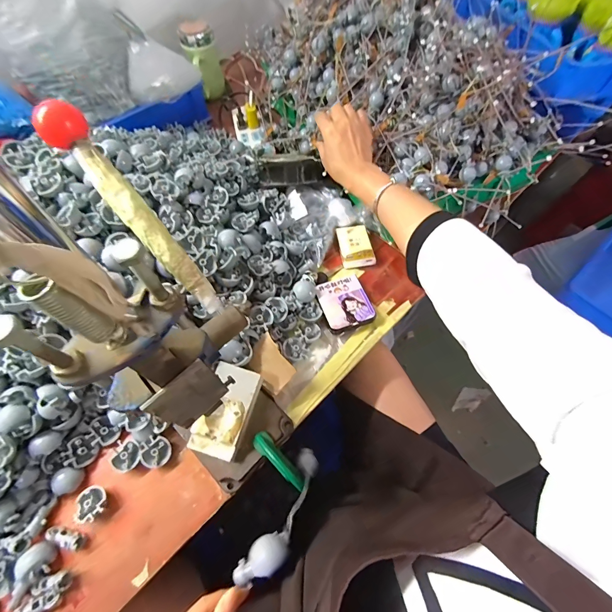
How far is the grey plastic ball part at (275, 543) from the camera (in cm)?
35.5
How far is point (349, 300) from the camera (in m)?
0.493
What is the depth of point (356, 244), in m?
0.545
